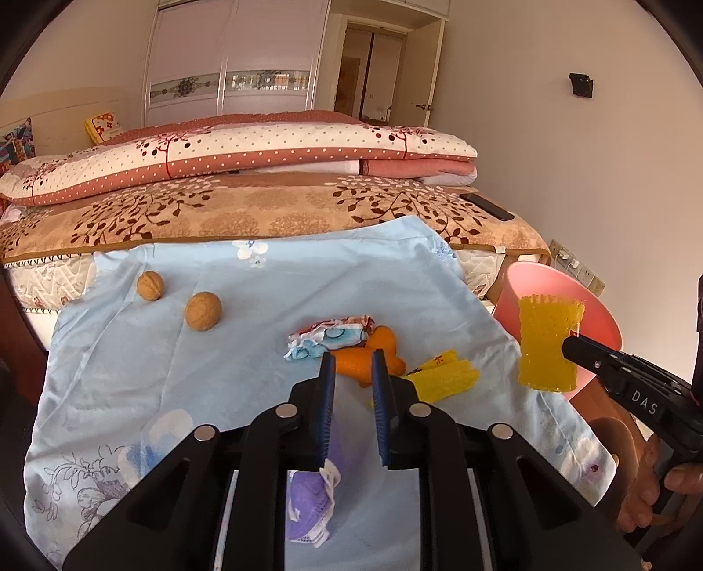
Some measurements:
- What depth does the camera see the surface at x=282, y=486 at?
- ~51 mm.
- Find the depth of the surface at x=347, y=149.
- ~605 mm.
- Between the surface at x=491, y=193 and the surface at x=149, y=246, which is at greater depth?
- The surface at x=491, y=193.
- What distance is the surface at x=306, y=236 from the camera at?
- ~381 mm.
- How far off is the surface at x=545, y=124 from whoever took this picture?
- ~1071 mm.
